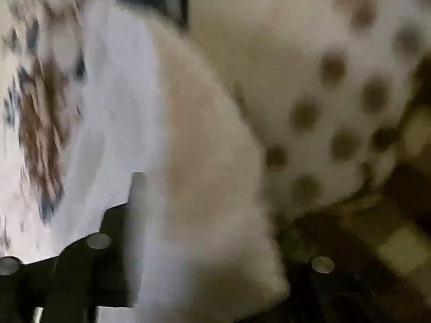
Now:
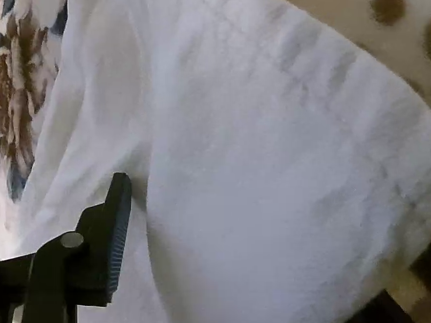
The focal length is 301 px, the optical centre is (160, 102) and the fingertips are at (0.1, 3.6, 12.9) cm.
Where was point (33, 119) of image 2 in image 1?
[60, 153]
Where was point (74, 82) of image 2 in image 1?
[95, 127]
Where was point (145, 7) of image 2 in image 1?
[141, 77]
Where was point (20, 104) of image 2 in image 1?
[48, 139]
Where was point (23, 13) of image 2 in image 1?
[45, 57]
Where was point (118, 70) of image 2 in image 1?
[126, 119]
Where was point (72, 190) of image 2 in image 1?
[98, 212]
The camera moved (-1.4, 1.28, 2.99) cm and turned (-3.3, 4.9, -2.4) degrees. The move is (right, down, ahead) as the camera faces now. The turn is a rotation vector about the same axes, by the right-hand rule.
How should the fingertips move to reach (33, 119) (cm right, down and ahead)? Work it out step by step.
In image 1: (60, 153)
Lens distortion: too large to triangulate
Depth by eye: about 21.7 cm
Right of the camera: about -9.8 cm
Down from the camera: about 1.3 cm
Offset = (right, down, depth) - fingertips = (-9.8, 1.3, 21.7) - (0.1, 3.6, 12.9) = (-9.9, -2.3, 8.8) cm
Is that point where the fingertips would close? no
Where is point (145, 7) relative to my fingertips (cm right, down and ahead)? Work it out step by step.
In image 1: (141, 77)
Lens distortion: too large to triangulate
Depth by eye: about 12.6 cm
Right of the camera: about -0.6 cm
Down from the camera: about -4.2 cm
Offset = (right, down, depth) - fingertips = (-0.6, -4.2, 12.6) - (0.1, 3.6, 12.9) = (-0.7, -7.8, -0.3) cm
Is that point where the fingertips would close? no
